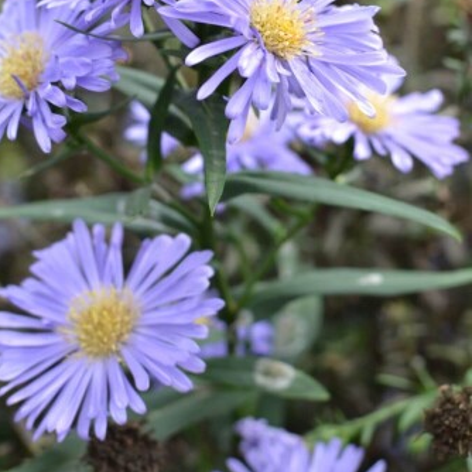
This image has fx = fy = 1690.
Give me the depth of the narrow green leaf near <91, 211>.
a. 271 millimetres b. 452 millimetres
a
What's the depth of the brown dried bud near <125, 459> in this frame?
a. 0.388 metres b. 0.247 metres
b
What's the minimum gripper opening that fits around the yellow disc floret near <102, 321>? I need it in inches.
0.4 inches.
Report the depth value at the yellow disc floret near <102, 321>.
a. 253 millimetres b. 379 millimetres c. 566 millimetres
a
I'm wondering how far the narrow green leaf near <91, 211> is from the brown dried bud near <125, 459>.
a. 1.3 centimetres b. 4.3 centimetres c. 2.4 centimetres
b
